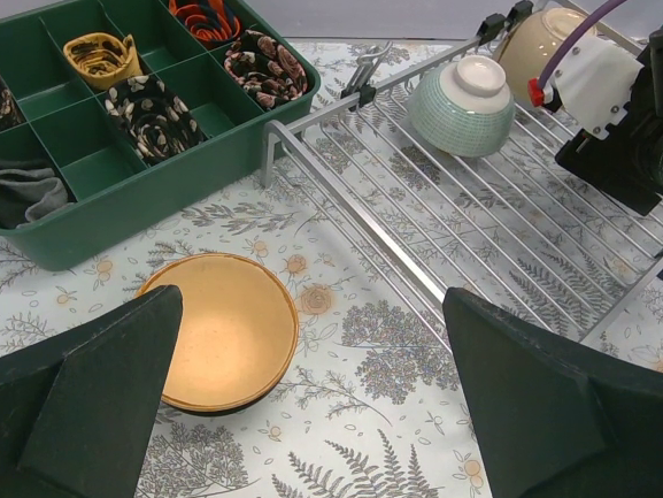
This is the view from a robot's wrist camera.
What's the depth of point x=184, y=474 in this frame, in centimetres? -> 32.4 centimetres
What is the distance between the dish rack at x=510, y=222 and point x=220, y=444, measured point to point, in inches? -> 13.9 inches
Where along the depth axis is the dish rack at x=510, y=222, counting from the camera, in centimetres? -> 47.8 centimetres
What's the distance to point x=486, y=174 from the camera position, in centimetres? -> 50.5 centimetres
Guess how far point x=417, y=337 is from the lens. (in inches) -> 15.8 inches
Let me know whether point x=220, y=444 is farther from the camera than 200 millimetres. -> Yes
